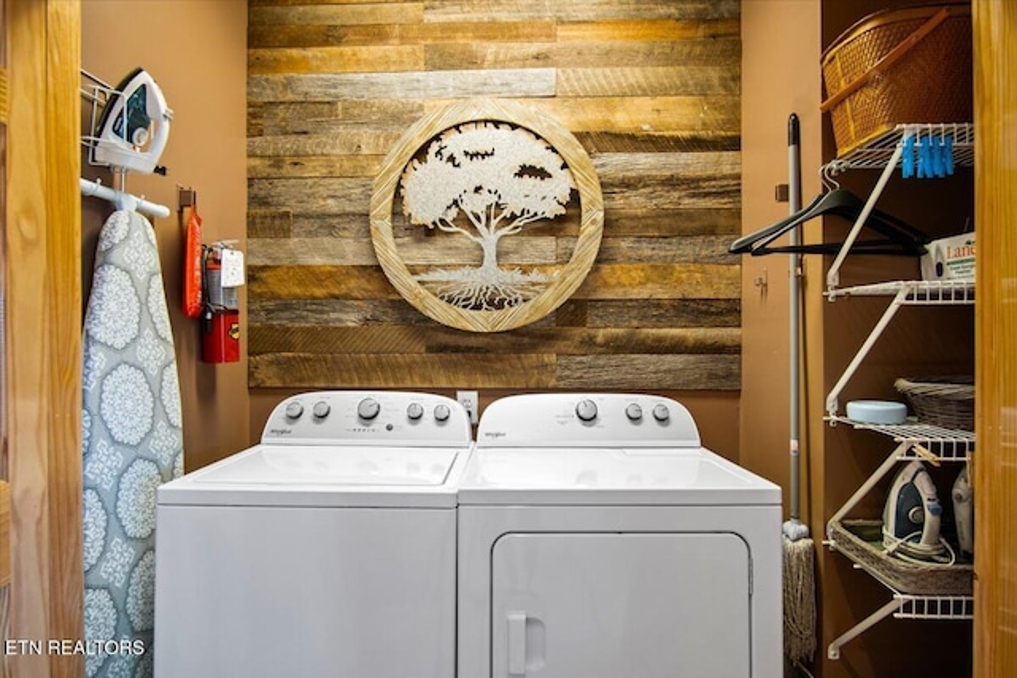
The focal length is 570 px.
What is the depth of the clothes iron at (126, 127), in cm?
135.6
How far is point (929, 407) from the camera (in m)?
1.29
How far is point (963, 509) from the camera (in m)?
1.24
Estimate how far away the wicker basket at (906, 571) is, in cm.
119.5
